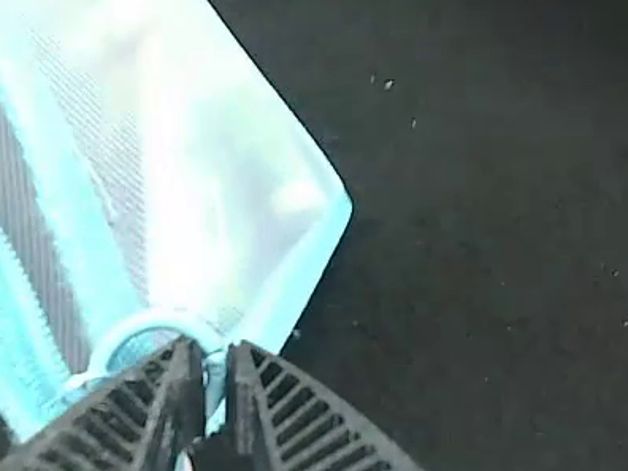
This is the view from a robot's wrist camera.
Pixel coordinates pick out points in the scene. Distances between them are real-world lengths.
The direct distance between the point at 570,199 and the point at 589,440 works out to 11 cm.
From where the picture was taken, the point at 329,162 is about 33 cm away.
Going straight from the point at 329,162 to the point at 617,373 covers 16 cm.
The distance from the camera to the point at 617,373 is 33 cm.
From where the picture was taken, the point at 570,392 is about 32 cm away.
